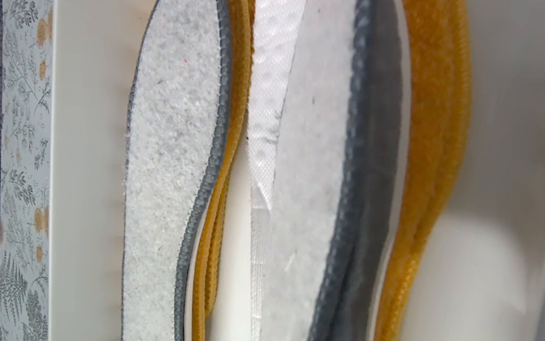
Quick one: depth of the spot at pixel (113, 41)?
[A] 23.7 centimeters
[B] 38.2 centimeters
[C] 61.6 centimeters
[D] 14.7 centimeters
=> A
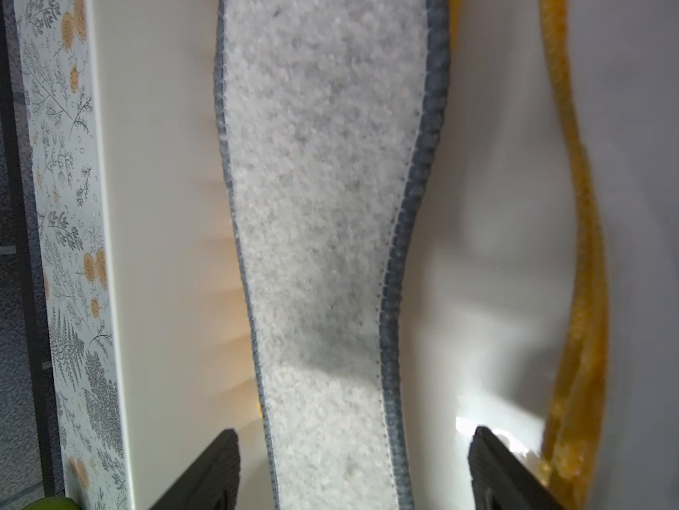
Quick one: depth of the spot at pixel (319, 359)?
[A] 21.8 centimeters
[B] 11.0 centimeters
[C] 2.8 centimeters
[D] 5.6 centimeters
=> B
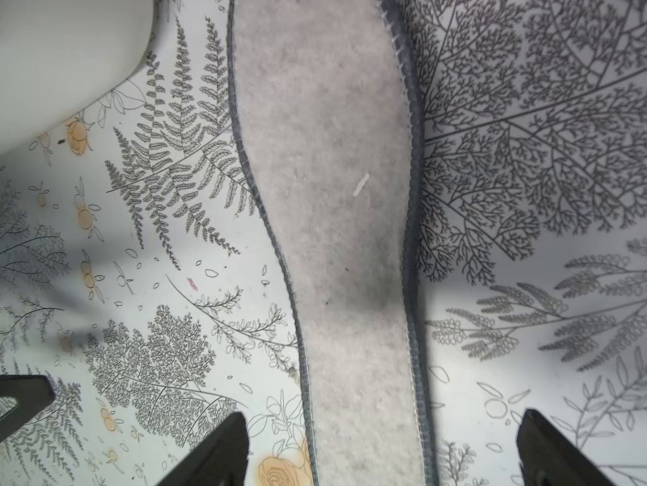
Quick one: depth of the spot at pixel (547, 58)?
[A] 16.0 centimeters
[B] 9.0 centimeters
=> B
